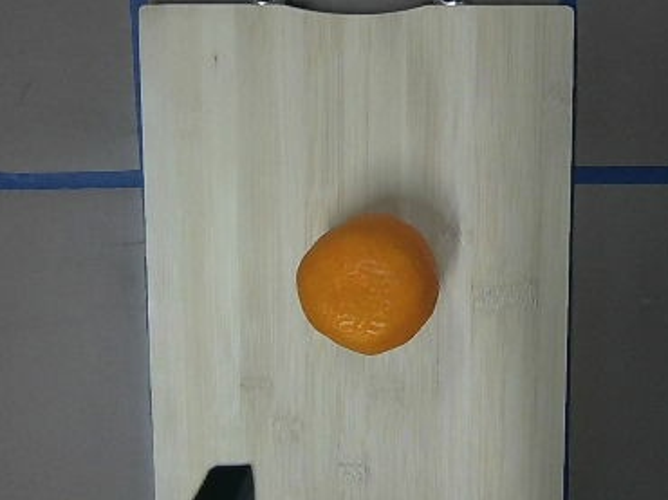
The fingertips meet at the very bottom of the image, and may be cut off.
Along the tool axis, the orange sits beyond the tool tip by 24.7 centimeters.
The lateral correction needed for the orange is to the left.
